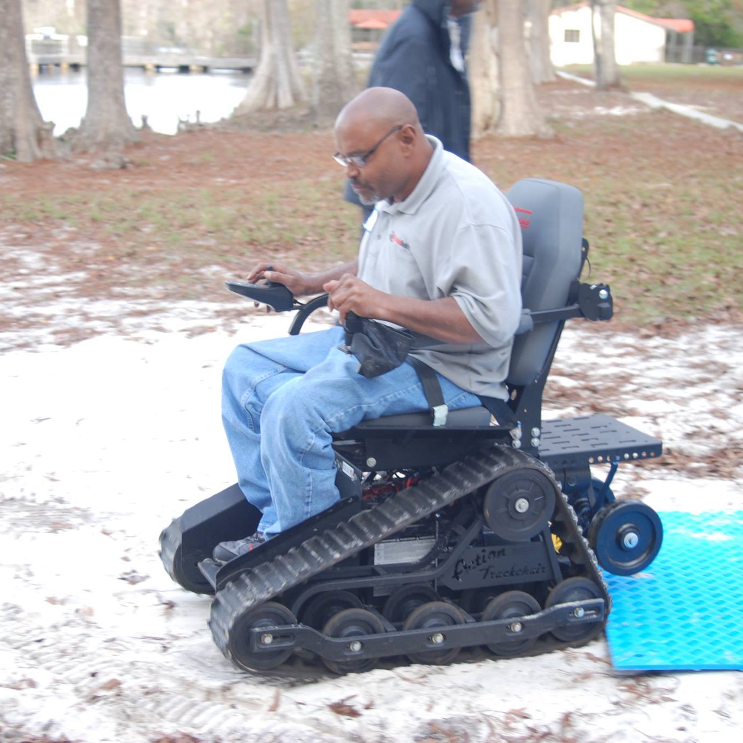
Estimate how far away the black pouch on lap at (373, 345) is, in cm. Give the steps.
Endpoints: (343, 325), (410, 349)
Physical span ≈ 21.2 cm
Span in the image = √((410 - 343)² + (349 - 325)²) = 71 px
Focal length ≈ 1100 px
Depth = focal length × physical span / span in the image = 1100 × 21.2 / 71 = 328.5 cm
